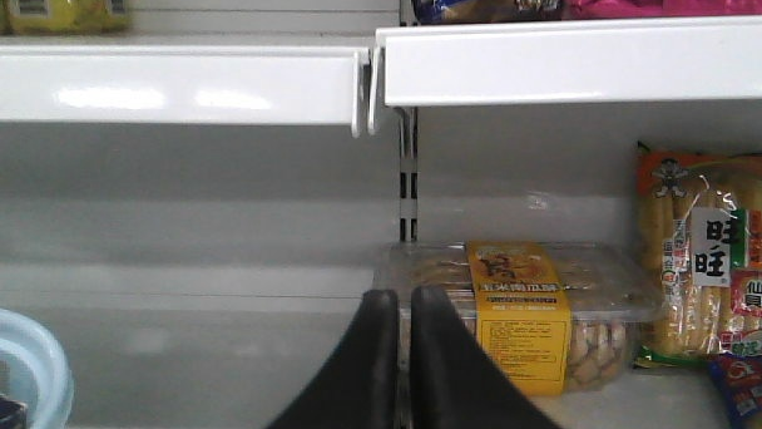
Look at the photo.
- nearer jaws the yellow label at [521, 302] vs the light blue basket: the light blue basket
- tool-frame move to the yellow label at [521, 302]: right by 3.8 inches / down by 7.5 inches / forward by 12.5 inches
